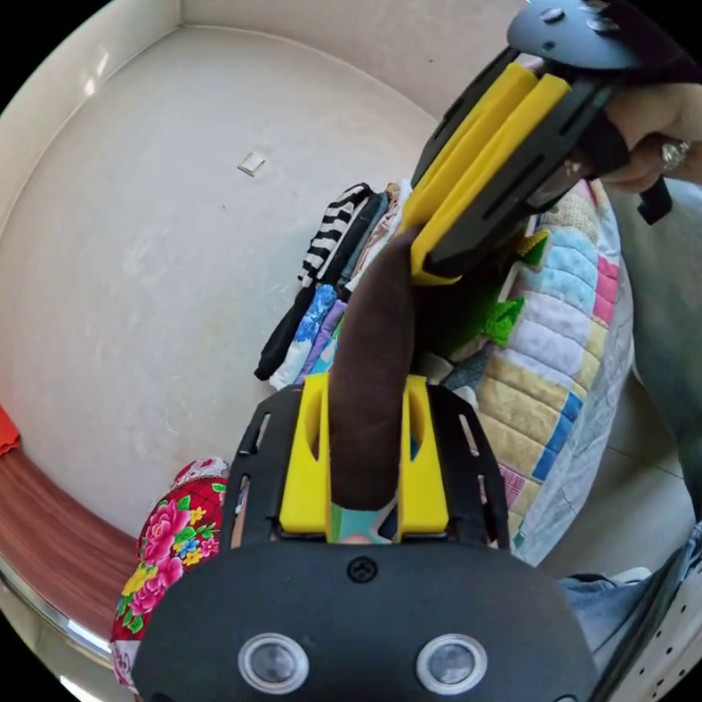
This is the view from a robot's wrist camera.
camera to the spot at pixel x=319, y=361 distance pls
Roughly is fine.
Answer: 81 centimeters or so.
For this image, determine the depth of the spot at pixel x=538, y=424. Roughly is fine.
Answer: Its depth is about 20 centimeters.
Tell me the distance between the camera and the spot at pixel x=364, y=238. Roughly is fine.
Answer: Approximately 85 centimeters.
